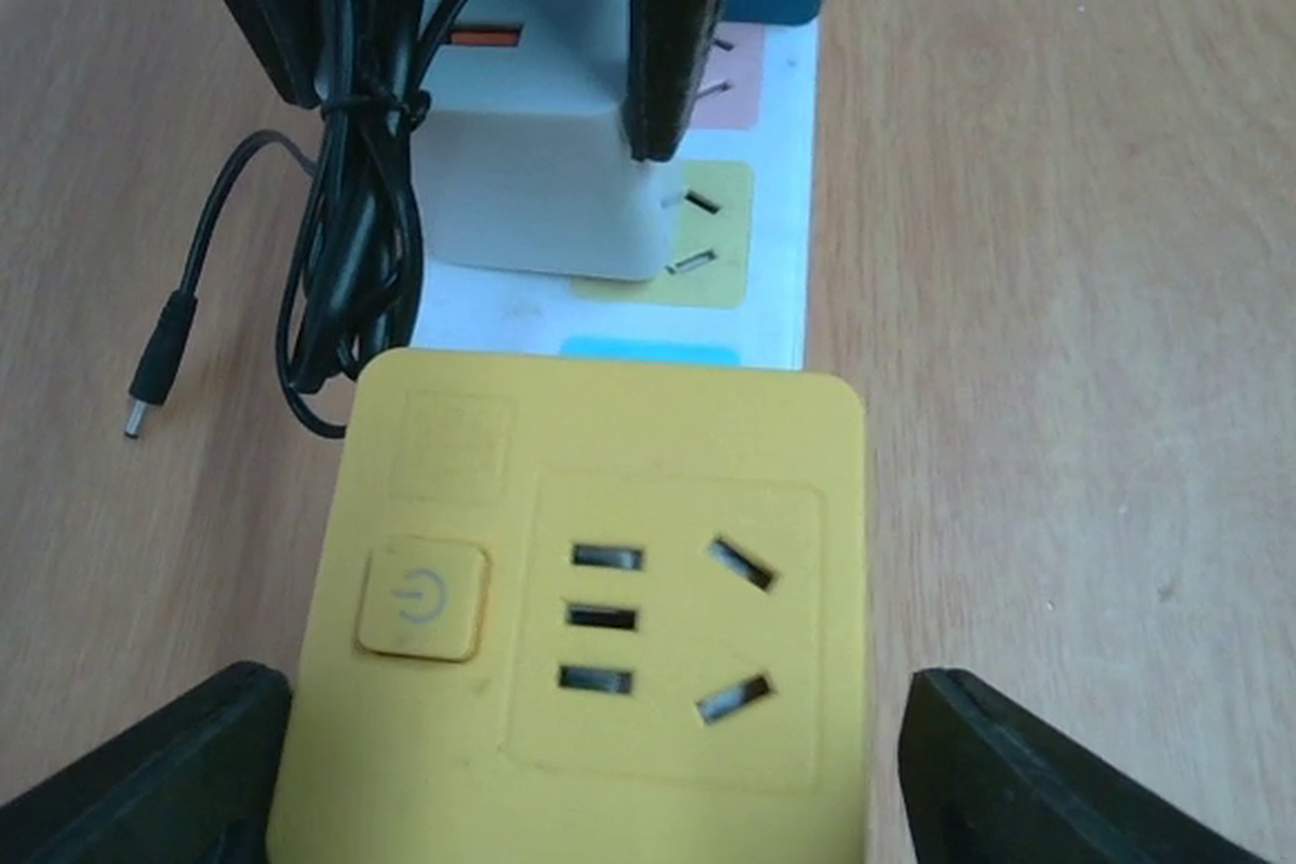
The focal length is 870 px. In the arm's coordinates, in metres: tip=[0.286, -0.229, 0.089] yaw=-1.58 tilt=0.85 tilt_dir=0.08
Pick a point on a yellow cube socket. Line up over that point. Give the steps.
Yellow cube socket: pixel (584, 624)
Going straight down, the gripper lands at: (602, 716)
Offset right in the image ≈ -0.001 m
Offset up in the image ≈ 0.008 m
Image right, in the arm's axes = (cos(yaw), sin(yaw)) = (cos(-1.58), sin(-1.58)) = (-0.009, -1.000)
Image up, in the arm's axes = (-sin(yaw), cos(yaw)) = (1.000, -0.009)
Move = offset right * image right + offset up * image up = -0.001 * (-0.009, -1.000) + 0.008 * (1.000, -0.009) = (0.008, 0.001) m
New position = tip + move = (0.286, -0.229) + (0.008, 0.001) = (0.294, -0.228) m
Distance to move = sqrt(0.008^2 + 0.001^2) = 0.008 m
Already lined up (within 0.02 m)? 0.008 < 0.02, so yes
